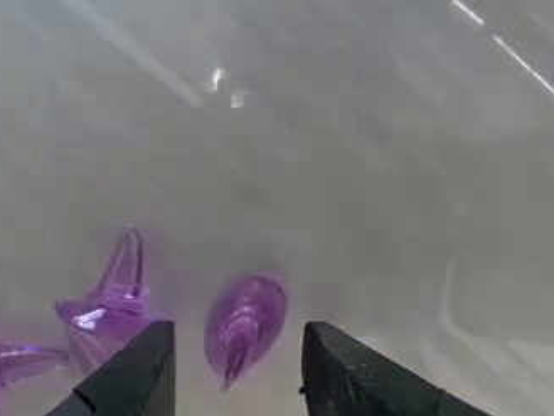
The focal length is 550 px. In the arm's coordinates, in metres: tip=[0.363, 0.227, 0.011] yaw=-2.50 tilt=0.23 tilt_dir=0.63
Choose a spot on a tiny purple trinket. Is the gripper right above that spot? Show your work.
Tiny purple trinket: at (246, 314)
Spot straight below the gripper: (258, 335)
Error right in the picture ≈ -0.003 m
Error up in the picture ≈ 0.005 m
Picture right, in the arm's axes = (cos(yaw), sin(yaw)) = (cos(-2.50), sin(-2.50)) = (-0.801, -0.598)
Picture up, in the arm's axes = (-sin(yaw), cos(yaw)) = (0.598, -0.801)
Move = error right × picture right + error up × picture up = -0.003 × (-0.801, -0.598) + 0.005 × (0.598, -0.801) = (0.005, -0.002) m
New position = tip + move = (0.363, 0.227) + (0.005, -0.002) = (0.368, 0.225) m
Distance to move = √(0.005² + (-0.002)²) = 0.005 m
Lined up (within 0.02 m)? 0.005 < 0.02, so yes
